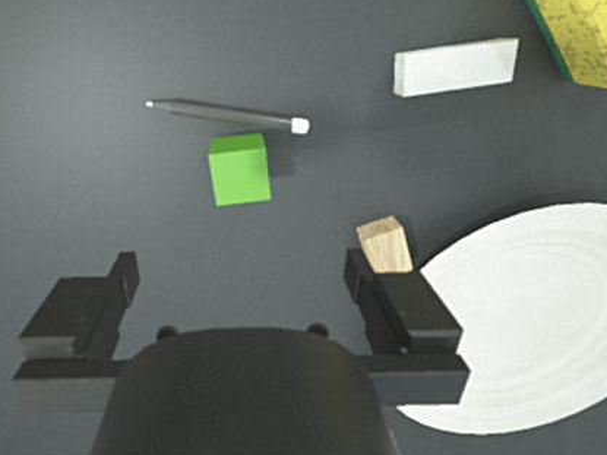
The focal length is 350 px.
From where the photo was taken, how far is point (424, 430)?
446 millimetres

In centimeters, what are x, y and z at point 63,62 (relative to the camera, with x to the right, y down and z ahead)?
(-15.1, -10.4, 18.4)

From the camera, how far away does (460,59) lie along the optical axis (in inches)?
8.62

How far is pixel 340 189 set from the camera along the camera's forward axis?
26.9cm

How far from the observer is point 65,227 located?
243mm

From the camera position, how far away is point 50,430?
0.357 m

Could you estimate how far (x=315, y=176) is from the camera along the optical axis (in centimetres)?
25.9

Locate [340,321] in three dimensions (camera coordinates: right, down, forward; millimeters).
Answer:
(27, 79, 340)

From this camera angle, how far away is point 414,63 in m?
0.215

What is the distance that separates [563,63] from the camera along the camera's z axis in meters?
0.244

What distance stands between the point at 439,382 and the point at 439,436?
0.415 m
